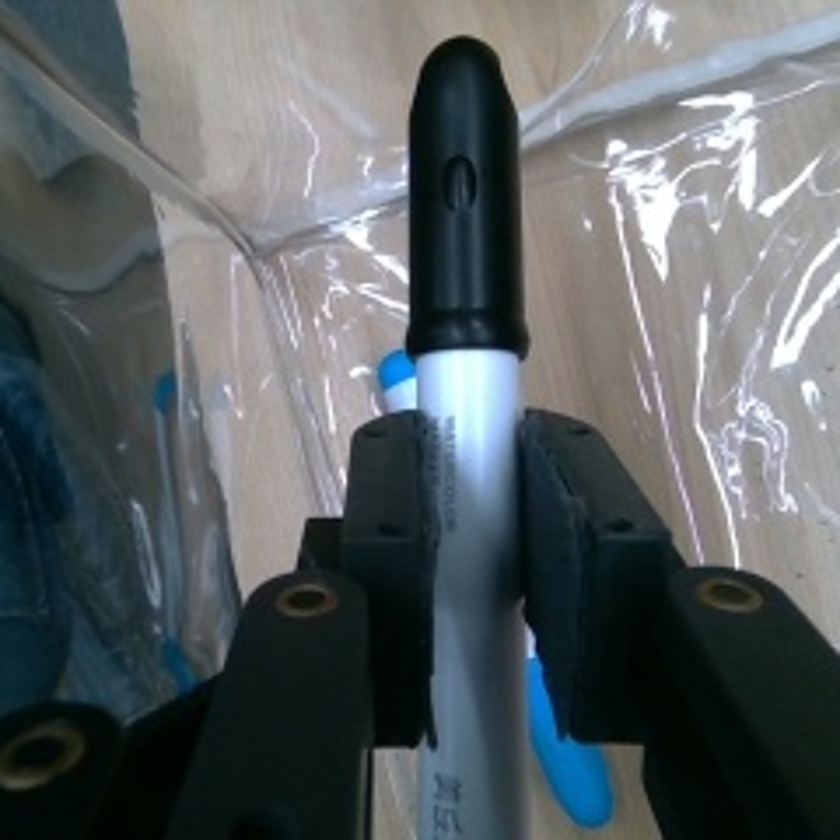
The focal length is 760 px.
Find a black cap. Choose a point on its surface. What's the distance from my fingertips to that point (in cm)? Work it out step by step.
Where the fingertips would meet: at (464, 464), depth ≈ 11.2 cm
Black cap: at (463, 120), depth ≈ 11.7 cm
Ahead = object depth - fingertip depth = 11.7 - 11.2 = 0.5 cm
Right of the fingertips ≈ 0.0 cm
Down from the fingertips ≈ -5.3 cm
Straight-line distance = √(ahead² + right² + down²) = √(0.5² + 0.0² + (-5.3)²) = 5.3 cm
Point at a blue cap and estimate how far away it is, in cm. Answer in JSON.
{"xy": [393, 379], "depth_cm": 21.2}
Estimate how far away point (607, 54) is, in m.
0.216
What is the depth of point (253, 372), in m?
0.228
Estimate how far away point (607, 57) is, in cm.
21.6
